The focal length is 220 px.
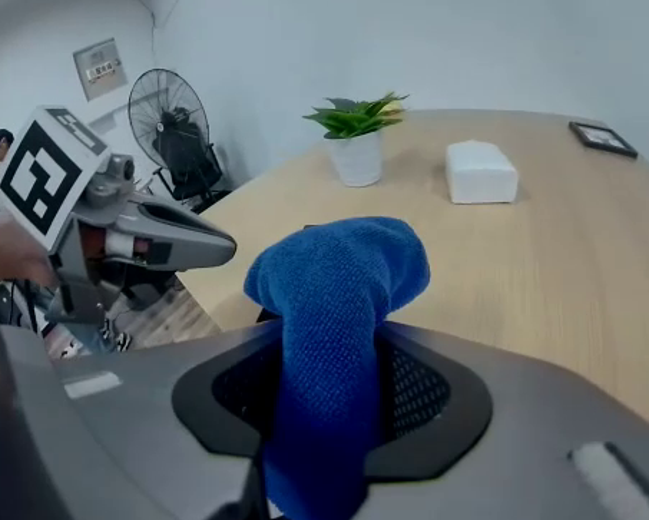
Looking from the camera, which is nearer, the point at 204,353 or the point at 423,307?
the point at 204,353

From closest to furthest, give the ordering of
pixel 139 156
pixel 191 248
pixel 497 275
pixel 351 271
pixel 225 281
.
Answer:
pixel 351 271 → pixel 191 248 → pixel 497 275 → pixel 225 281 → pixel 139 156

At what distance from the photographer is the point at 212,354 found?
0.07 metres

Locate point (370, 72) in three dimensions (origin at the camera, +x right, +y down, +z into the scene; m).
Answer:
(0.202, -0.836, 0.735)

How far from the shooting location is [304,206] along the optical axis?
371 mm

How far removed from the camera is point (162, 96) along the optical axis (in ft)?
3.86

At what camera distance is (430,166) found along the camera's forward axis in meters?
0.36

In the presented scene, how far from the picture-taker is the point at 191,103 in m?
1.32

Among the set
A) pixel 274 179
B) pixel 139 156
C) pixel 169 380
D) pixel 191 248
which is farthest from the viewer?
pixel 139 156

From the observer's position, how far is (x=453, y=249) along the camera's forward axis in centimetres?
21.9

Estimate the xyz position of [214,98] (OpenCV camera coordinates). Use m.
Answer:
(-1.005, -1.372, 1.461)

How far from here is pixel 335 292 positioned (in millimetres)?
83

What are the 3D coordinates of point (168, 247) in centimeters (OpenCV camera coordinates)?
(-11.6, -0.6, 14.3)

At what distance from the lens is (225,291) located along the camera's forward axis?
27.0 centimetres

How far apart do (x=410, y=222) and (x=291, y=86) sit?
4.140 feet

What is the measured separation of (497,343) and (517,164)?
363mm

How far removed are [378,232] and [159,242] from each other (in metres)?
0.15

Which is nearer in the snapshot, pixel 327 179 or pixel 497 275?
pixel 497 275

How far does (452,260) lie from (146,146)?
2.17 m

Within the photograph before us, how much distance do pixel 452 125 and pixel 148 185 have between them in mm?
1762

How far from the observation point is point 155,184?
196.3 centimetres

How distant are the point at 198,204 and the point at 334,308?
2.64 m
